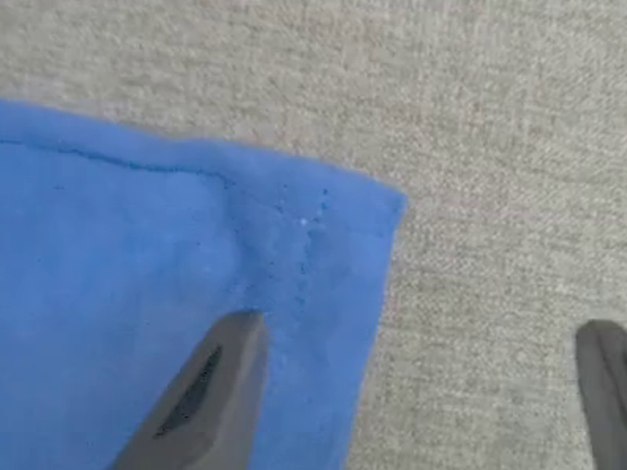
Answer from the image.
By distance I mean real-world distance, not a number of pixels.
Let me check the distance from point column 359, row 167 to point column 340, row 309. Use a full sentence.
The segment joining point column 359, row 167 and point column 340, row 309 has a length of 2.3 cm.
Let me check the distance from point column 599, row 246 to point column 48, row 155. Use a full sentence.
The segment joining point column 599, row 246 and point column 48, row 155 has a length of 8.8 cm.
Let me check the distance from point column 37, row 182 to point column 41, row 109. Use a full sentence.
The segment joining point column 37, row 182 and point column 41, row 109 has a length of 1.1 cm.
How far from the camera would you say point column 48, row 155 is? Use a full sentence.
The estimated depth of point column 48, row 155 from the camera is 11.8 cm.
